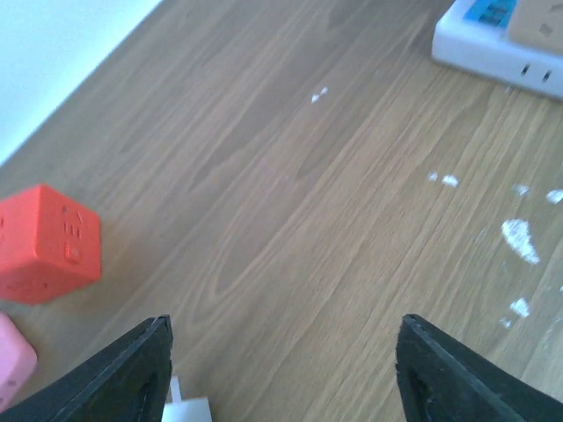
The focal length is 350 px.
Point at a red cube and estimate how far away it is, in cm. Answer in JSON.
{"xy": [44, 243], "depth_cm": 21.9}
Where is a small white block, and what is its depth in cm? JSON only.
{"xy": [189, 408], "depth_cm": 19.5}
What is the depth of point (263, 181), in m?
0.260
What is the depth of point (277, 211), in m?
0.246
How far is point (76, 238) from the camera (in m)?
0.249
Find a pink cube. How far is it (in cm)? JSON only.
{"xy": [13, 360], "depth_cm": 23.3}
